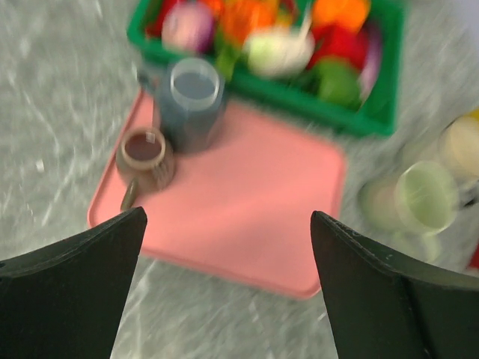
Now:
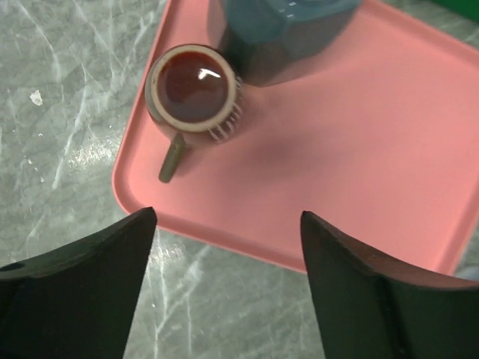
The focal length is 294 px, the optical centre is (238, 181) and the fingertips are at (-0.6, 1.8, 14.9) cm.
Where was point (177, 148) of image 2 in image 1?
[133, 185]
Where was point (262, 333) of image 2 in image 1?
[198, 334]
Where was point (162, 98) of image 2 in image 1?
[127, 151]
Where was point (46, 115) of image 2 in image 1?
[44, 176]
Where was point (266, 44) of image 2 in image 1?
[181, 127]
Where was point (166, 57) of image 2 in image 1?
[129, 133]
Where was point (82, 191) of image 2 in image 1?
[63, 226]
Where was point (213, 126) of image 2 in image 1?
[154, 164]
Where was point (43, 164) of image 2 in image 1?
[37, 209]
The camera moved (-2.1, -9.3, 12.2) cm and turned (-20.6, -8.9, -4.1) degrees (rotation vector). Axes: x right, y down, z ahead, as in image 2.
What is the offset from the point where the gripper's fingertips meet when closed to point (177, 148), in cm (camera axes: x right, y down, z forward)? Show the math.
Match in image 1: (133, 185)
Lens distortion: small
Without the rotation = (133, 185) rotated by (20.6, 8.9, 4.1) degrees = (181, 71)
Parallax in y = 71 − 148 = -77 px
Pixels from centre = 71 − 181 = -110 px
Depth = (focal length × move down − pixels from centre × move ahead) ÷ parallax = (294 × (-9.3) − (-110) × 12.2) ÷ (-77) = (-2734.2 − (-1342)) ÷ (-77) = -1392.2 ÷ (-77) = 18.1 cm
Right of the camera = (x − centre x) × depth ÷ focal length = (177 − 238) × 18.1 ÷ 294 = -3.8 cm
Down from the camera = (y − centre y) × depth ÷ focal length = (148 − 181) × 18.1 ÷ 294 = -2.0 cm
Offset = (right, down, depth) − fingertips = (-3.8, -2.0, 18.1) − (-0.6, 1.8, 14.9) = (-3.2, -3.8, 3.2) cm
Would closing now pinch that exact spot? no
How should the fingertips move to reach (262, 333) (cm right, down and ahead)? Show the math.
Match in image 1: (198, 334)
Lens distortion: small
Without the rotation = (198, 334) rotated by (20.6, 8.9, 4.1) degrees = (240, 214)
Parallax in y = 214 − 333 = -119 px
Pixels from centre = 214 − 181 = 33 px
Depth = (focal length × move down − pixels from centre × move ahead) ÷ parallax = (294 × (-9.3) − 33 × 12.2) ÷ (-119) = (-2734.2 − 402.6) ÷ (-119) = -3136.8 ÷ (-119) = 26.4 cm
Right of the camera = (x − centre x) × depth ÷ focal length = (262 − 238) × 26.4 ÷ 294 = 2.2 cm
Down from the camera = (y − centre y) × depth ÷ focal length = (333 − 181) × 26.4 ÷ 294 = 13.6 cm
Offset = (right, down, depth) − fingertips = (2.2, 13.6, 26.4) − (-0.6, 1.8, 14.9) = (2.8, 11.8, 11.5) cm
Would closing now pinch that exact spot? no
